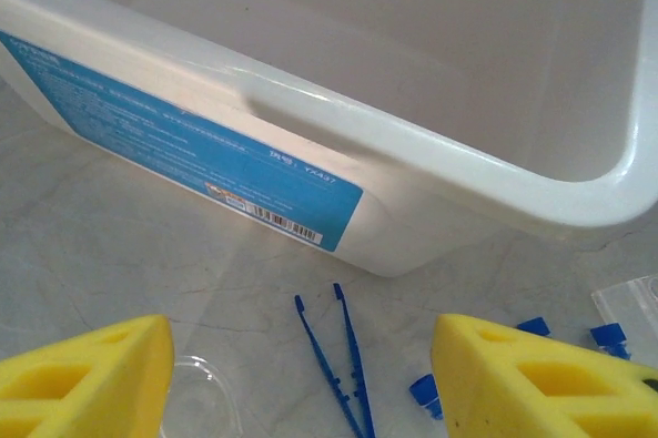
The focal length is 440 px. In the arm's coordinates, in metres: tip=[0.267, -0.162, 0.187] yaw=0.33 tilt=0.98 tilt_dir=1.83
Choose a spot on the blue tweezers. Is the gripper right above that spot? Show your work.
Blue tweezers: at (357, 372)
Where the gripper would land: (269, 388)
Offset right in the image ≈ 0.049 m
Offset up in the image ≈ 0.008 m
Image right, in the arm's axes = (cos(yaw), sin(yaw)) = (cos(0.33), sin(0.33)) = (0.946, 0.324)
Image up, in the arm's axes = (-sin(yaw), cos(yaw)) = (-0.324, 0.946)
Move = offset right · image right + offset up · image up = 0.049 · (0.946, 0.324) + 0.008 · (-0.324, 0.946) = (0.044, 0.023) m
Target = tip + move = (0.267, -0.162) + (0.044, 0.023) = (0.311, -0.139) m
Distance to move = √(0.044² + 0.023²) = 0.050 m
Lined up (within 0.02 m)? 0.050 ≥ 0.02, so no
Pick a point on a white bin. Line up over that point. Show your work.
White bin: at (446, 61)
Where the gripper would land: (269, 388)
Offset right in the image ≈ 0.135 m
Offset up in the image ≈ 0.234 m
Image right, in the arm's axes = (cos(yaw), sin(yaw)) = (cos(0.33), sin(0.33)) = (0.946, 0.324)
Image up, in the arm's axes = (-sin(yaw), cos(yaw)) = (-0.324, 0.946)
Move = offset right · image right + offset up · image up = 0.135 · (0.946, 0.324) + 0.234 · (-0.324, 0.946) = (0.052, 0.265) m
Target = tip + move = (0.267, -0.162) + (0.052, 0.265) = (0.319, 0.103) m
Distance to move = √(0.052² + 0.265²) = 0.270 m
Lined up already (within 0.02 m)? 0.270 ≥ 0.02, so no
